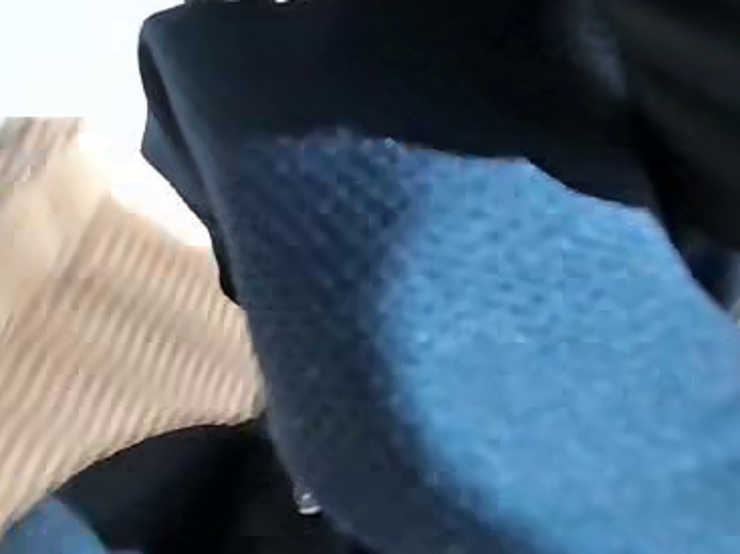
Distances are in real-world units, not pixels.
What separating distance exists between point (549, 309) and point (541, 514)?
0.02 metres

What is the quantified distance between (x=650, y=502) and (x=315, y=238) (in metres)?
0.04

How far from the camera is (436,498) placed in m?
0.05

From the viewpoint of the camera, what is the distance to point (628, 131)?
0.199 feet

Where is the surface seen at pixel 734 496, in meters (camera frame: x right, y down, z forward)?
(0.031, 0.019, 0.053)

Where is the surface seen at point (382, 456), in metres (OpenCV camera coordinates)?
(0.001, 0.015, 0.052)

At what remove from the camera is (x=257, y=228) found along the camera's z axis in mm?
59

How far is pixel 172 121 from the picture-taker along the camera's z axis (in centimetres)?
7.5

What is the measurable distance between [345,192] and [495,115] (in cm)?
1.6

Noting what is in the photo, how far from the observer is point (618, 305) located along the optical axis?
0.183ft

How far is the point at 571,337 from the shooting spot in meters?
0.06

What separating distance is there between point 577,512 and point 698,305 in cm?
2.2

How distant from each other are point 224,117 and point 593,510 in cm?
4.8

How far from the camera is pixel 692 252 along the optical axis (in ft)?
0.24

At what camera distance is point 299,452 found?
5.7cm

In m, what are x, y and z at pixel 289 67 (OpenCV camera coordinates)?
(-0.008, -0.020, 0.060)

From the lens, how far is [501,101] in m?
0.06

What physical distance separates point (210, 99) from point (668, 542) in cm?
5.7
